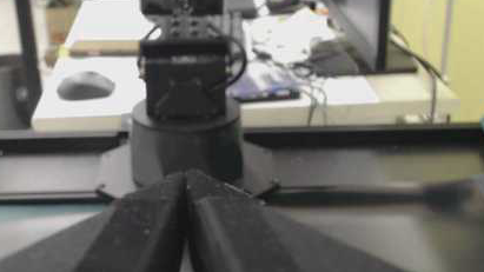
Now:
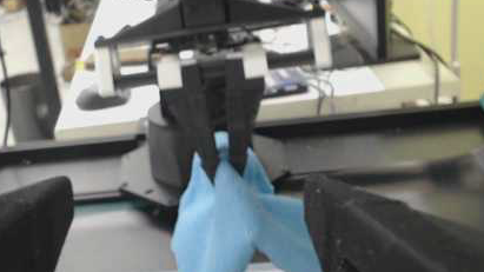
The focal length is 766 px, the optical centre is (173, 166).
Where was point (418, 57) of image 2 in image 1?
[416, 70]
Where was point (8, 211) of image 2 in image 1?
on the gripper
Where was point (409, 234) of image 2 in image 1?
on the gripper
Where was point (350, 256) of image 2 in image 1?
on the gripper
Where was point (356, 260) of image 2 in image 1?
on the gripper
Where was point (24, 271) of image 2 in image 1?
on the gripper
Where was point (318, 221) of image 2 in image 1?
on the gripper
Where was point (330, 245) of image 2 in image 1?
on the gripper
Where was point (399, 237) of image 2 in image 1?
on the gripper
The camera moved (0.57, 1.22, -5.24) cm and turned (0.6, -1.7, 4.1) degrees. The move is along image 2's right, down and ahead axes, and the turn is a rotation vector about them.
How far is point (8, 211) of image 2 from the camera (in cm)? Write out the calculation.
In image 1: it moves with the camera, so can't triangulate
Estimated depth: about 12.4 cm
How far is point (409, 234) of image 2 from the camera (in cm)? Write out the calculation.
In image 1: it moves with the camera, so can't triangulate
Estimated depth: about 10.7 cm
